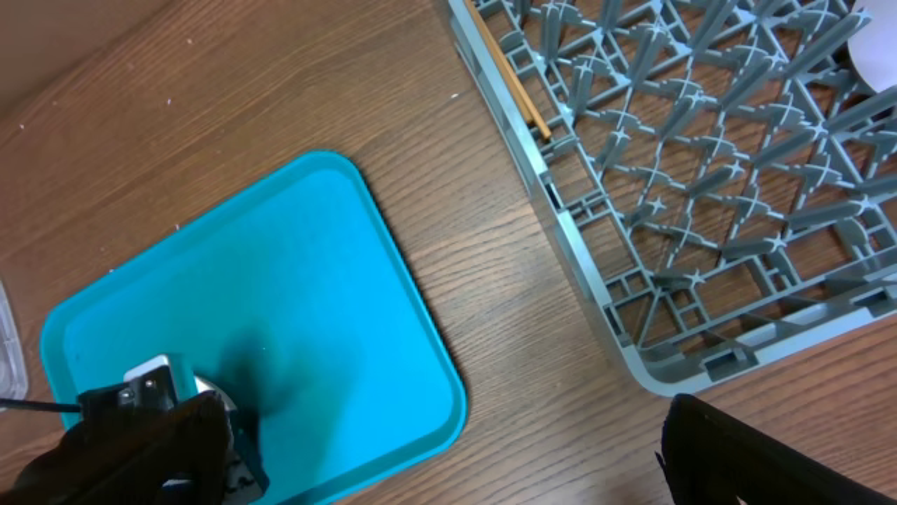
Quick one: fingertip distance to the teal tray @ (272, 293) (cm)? 39.7
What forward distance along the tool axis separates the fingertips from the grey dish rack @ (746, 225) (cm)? 26.6
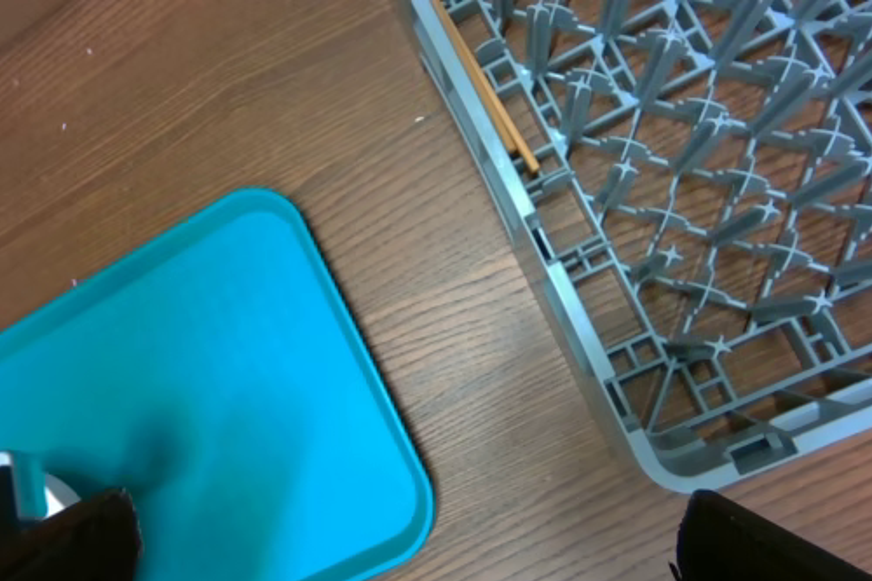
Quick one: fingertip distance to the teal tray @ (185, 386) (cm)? 40.1
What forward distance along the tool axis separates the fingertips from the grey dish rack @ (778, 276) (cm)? 26.0
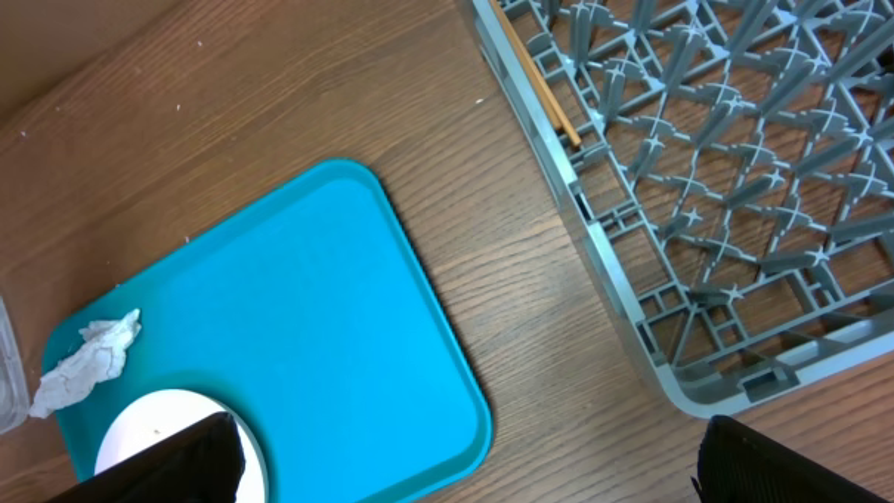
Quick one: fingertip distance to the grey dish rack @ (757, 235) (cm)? 35.5
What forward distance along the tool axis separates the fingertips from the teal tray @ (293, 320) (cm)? 31.6
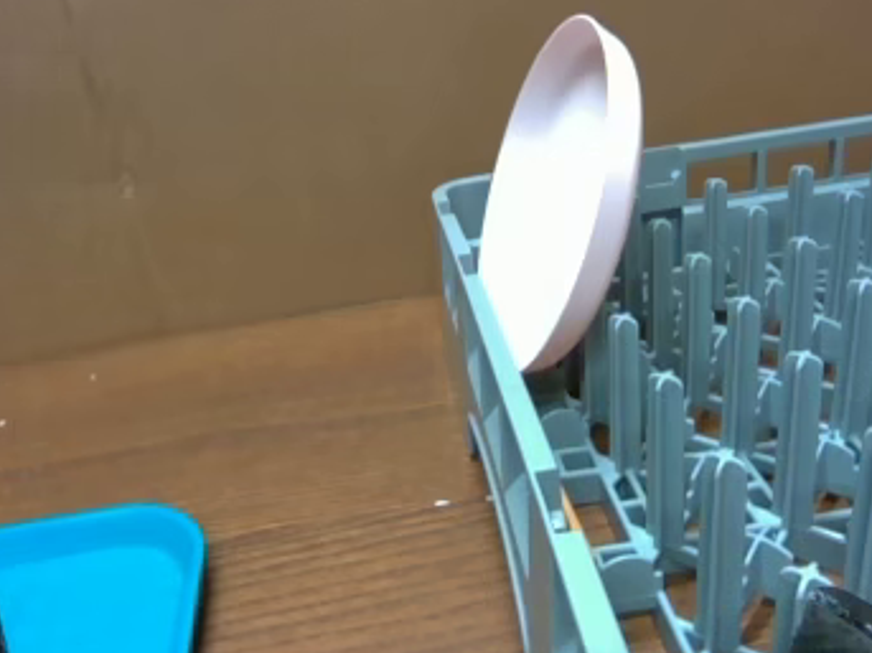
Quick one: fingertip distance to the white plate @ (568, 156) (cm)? 39.3
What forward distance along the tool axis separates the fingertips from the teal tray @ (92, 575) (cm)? 23.6
